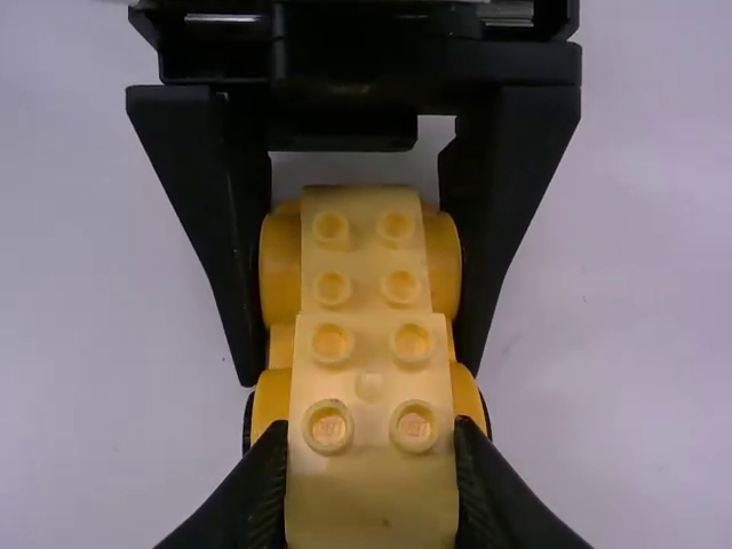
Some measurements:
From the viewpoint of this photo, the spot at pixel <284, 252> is 0.11 m away.
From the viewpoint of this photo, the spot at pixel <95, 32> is 0.20 m away.
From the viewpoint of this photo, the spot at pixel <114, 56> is 0.20 m away.
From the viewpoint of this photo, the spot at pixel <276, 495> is 0.07 m away.
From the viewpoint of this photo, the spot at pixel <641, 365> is 0.15 m away.
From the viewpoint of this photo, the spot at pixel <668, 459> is 0.14 m away.
